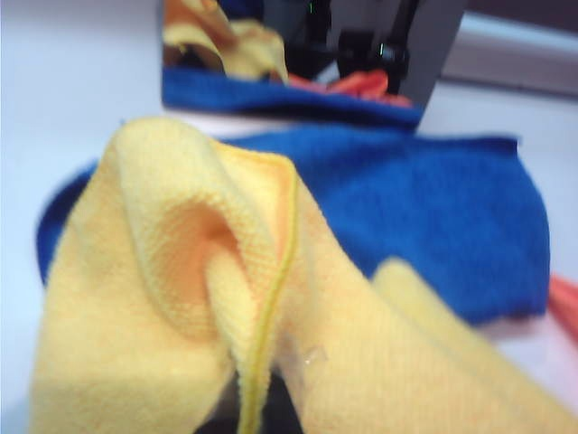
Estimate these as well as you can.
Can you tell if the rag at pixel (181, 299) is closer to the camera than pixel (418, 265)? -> yes
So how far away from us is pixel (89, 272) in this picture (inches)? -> 5.1 inches
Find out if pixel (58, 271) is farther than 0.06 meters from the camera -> yes
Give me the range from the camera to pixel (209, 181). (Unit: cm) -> 12.0 centimeters
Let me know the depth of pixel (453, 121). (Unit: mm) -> 360 millimeters
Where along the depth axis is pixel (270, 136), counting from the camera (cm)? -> 25.3 centimeters
